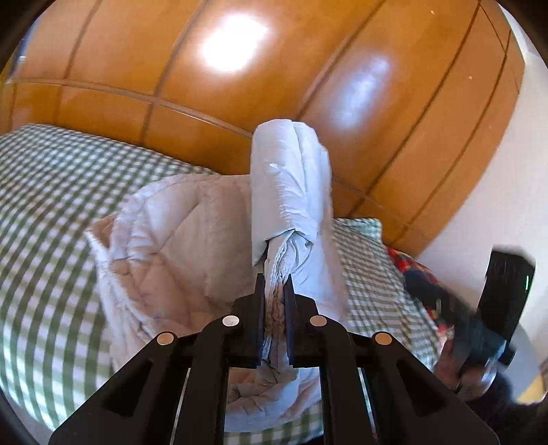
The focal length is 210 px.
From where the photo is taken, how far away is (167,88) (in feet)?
1.300

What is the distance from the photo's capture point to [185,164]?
1.645 ft

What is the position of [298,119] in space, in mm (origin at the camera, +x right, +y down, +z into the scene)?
(68, -287, 511)

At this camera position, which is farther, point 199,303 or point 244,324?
point 199,303

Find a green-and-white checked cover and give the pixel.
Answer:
(51, 192)

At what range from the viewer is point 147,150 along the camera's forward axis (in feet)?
1.514

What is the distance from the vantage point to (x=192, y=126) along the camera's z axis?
0.478 meters

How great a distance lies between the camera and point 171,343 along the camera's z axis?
0.198 feet

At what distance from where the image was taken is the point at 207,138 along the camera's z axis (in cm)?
50.7

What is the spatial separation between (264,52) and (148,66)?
0.958 ft

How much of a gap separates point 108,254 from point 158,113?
0.422 meters

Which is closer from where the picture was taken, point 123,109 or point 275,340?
point 275,340

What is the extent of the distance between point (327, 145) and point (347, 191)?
0.626 ft

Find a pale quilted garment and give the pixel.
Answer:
(178, 246)

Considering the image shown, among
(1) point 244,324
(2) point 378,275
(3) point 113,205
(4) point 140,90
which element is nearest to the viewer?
(1) point 244,324

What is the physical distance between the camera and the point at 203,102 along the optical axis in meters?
0.444

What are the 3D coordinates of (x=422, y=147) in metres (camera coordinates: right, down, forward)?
(0.549, -0.295, 0.597)

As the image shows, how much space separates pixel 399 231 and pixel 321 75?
76.1 cm

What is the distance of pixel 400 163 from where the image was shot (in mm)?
636
